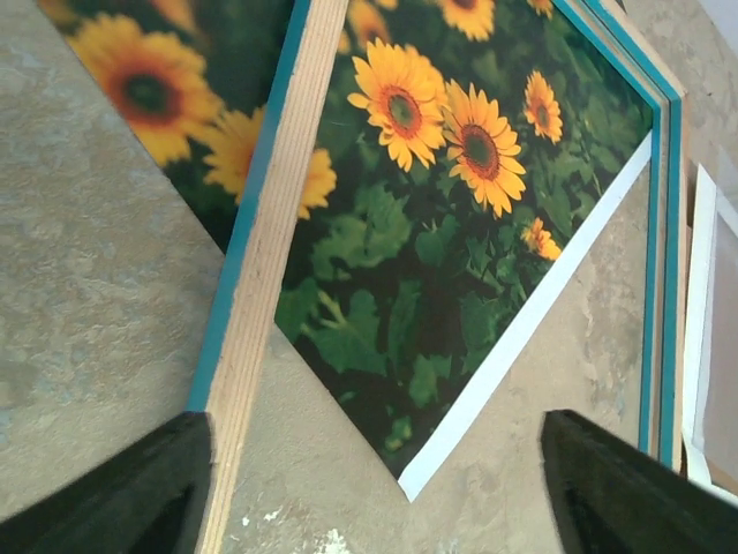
(1) From the camera, how far is the surface at (519, 192)? Use centimeters. Number only.
Solution: 26.2
(2) quick q: the surface at (76, 356) under 17 cm from the cam? (Y/N)
Solution: Y
(3) From the camera, how far is the surface at (118, 23)? Use centimeters. Number only.
Solution: 14.5
(4) What's the depth to the surface at (110, 92)? Use centimeters. Number only.
Solution: 14.2
(5) Hey, which is nearer the camera, the surface at (705, 461) or the surface at (90, 495)?
Solution: surface at (90, 495)
(6) Find out if the surface at (680, 276) is farther than 60 cm from the camera
(Y/N)
Solution: N
